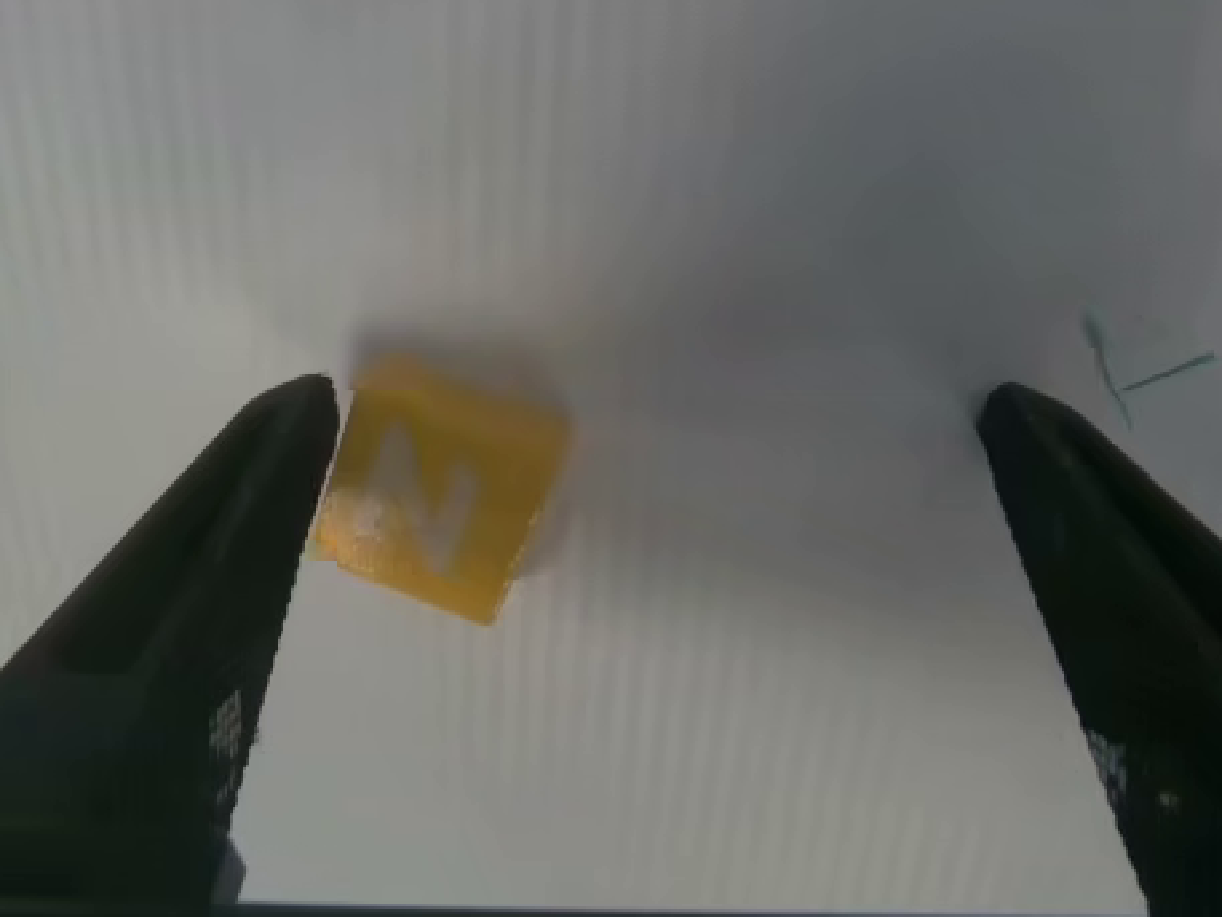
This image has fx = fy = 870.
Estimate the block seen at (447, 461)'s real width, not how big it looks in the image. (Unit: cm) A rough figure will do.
3 cm

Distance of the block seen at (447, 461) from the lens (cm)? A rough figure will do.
Roughly 12 cm from the viewpoint.

